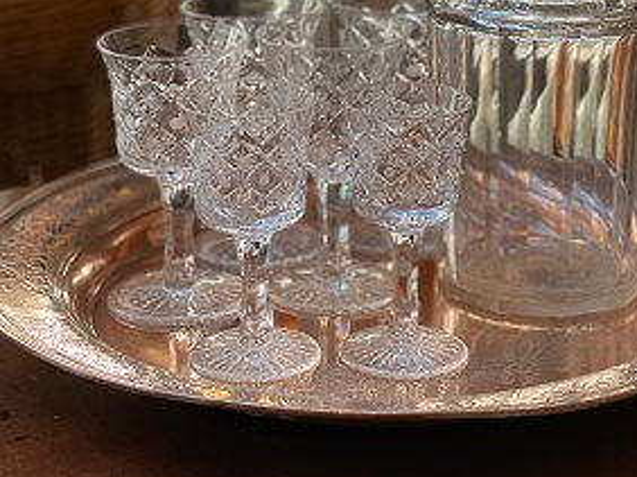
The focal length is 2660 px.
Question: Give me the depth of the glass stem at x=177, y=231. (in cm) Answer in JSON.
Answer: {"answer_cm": 105.3}

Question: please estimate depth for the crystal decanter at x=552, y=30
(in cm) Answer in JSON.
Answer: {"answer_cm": 103.0}

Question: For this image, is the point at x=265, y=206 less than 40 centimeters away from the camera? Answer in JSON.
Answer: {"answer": false}

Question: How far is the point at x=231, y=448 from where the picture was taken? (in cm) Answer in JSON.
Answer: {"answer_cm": 92.6}

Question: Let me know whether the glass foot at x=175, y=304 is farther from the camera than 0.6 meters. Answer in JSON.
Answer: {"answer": true}

